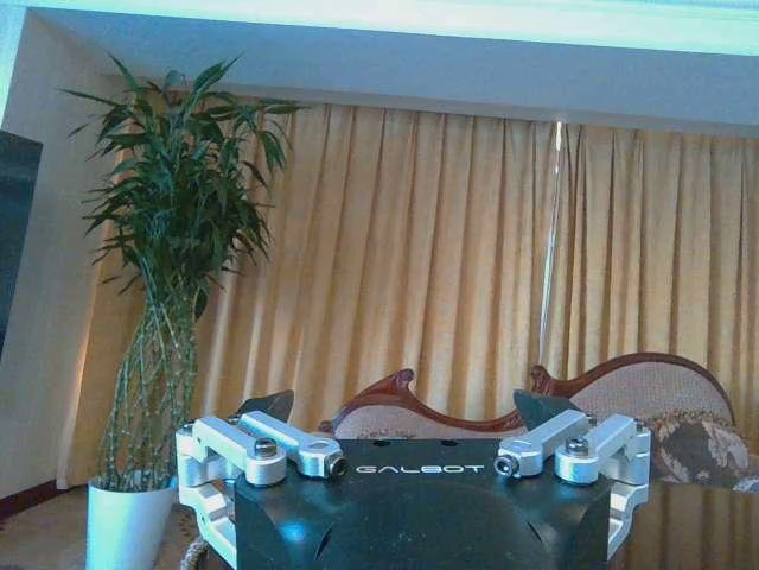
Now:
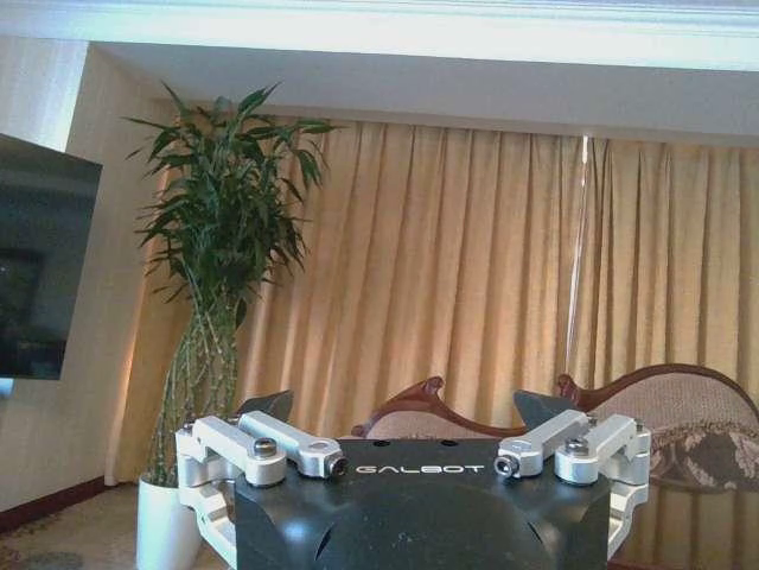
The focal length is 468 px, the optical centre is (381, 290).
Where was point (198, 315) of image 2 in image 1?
[153, 307]
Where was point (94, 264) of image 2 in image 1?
[39, 253]
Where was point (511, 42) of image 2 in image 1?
[484, 18]
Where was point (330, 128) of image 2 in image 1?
[296, 109]
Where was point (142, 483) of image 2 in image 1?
[92, 488]
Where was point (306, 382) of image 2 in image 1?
[273, 377]
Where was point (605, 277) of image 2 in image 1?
[578, 265]
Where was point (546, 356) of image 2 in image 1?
[519, 347]
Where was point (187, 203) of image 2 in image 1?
[140, 186]
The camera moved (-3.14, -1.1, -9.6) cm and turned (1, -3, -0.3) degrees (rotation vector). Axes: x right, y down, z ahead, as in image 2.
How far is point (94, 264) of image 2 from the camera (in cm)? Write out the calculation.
Same point in image 1: (39, 253)
Lens distortion: small
Corrected for the turn = (39, 253) rotated by (-1, 3, 0.3) degrees = (76, 261)
Shift in x = 76 − 94 = -18 px
Pixels from centre = 76 − 381 = -305 px
Depth = (focal length × move right − pixels from centre × move ahead) ÷ shift = (468 × (-3.14) − (-305) × (-9.6)) ÷ (-18) = (-1469.52 − 2928) ÷ (-18) = -4397.52 ÷ (-18) = 244.3 cm
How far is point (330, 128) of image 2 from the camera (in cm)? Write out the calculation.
Same point in image 1: (296, 109)
Lens distortion: small
Corrected for the turn = (296, 109) rotated by (-1, 3, 0.3) degrees = (322, 119)
Shift in y = 119 − 128 = -9 px, too small to triangulate
Estimated depth ≈ 226.5 cm
